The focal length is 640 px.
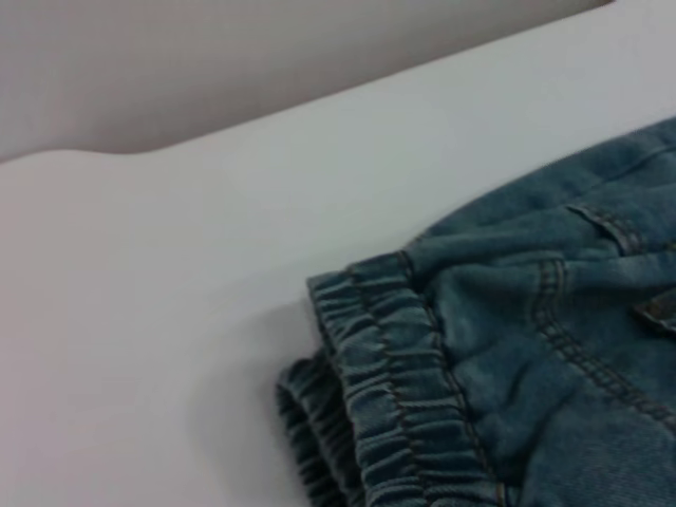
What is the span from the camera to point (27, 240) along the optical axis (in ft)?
1.003

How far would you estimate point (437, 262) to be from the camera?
0.274 metres

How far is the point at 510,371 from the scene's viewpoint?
256 millimetres

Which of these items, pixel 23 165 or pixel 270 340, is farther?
pixel 23 165

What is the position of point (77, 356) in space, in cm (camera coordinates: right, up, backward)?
(-10.6, -4.2, -27.1)

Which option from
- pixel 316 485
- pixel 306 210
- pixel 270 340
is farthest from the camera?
pixel 306 210

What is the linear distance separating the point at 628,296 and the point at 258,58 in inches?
8.75

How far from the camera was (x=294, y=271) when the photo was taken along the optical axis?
0.296 m

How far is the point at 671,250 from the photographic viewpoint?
10.79 inches

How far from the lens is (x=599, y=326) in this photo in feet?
0.881

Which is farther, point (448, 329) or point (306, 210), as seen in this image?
point (306, 210)

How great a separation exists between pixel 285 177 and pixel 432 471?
165mm

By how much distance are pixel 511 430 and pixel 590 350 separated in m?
0.052

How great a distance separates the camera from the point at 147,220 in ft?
1.026

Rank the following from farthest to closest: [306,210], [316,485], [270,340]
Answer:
[306,210] > [270,340] > [316,485]

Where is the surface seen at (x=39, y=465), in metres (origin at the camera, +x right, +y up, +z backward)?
(-0.110, -0.079, -0.245)

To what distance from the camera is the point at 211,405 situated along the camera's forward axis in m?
0.259

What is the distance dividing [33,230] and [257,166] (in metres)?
0.112

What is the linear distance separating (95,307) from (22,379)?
0.041 metres

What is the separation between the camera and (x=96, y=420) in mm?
255

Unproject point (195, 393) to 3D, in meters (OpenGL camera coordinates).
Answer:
(-0.055, -0.055, -0.261)

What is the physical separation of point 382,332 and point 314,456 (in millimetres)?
55

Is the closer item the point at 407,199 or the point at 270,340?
the point at 270,340
